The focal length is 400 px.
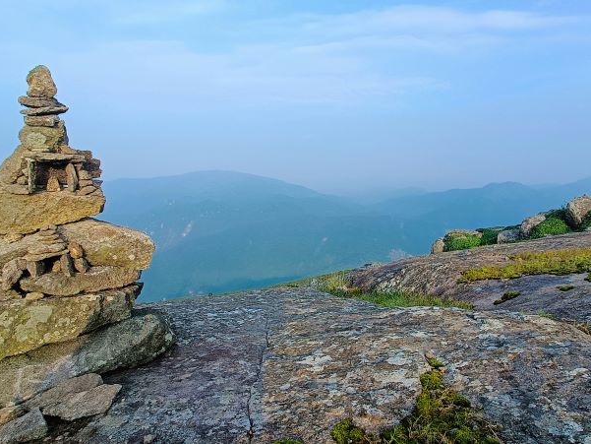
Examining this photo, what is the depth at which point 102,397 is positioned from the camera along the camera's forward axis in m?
8.18

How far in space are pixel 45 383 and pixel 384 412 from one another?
7.52 meters

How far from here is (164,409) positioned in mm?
7689

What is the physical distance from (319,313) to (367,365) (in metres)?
5.93

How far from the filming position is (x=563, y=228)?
37825 millimetres

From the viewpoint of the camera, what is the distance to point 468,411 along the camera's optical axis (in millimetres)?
6300

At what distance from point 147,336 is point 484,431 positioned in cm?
812

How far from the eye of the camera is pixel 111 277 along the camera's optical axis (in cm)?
1124

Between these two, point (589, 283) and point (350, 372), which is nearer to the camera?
point (350, 372)

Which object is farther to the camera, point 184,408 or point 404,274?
point 404,274

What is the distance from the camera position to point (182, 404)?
7807 millimetres

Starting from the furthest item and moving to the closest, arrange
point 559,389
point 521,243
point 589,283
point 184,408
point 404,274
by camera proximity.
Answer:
point 521,243 > point 404,274 > point 589,283 > point 184,408 > point 559,389

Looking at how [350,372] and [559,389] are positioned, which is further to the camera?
[350,372]

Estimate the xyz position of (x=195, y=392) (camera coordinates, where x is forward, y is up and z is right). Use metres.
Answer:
(8.28, -3.48, -2.02)

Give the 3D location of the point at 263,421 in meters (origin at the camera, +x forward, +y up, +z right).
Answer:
(6.82, -3.41, -0.54)

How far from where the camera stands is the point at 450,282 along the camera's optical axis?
19263 mm

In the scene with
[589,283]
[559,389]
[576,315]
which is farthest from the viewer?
[589,283]

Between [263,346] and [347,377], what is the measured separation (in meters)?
3.53

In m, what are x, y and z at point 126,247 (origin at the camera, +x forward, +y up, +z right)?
(11.69, -0.73, -4.77)

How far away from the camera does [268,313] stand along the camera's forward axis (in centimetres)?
1499

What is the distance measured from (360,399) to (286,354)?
3.16 m

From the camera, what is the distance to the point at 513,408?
6.15 m

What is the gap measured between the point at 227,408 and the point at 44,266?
6.62 meters
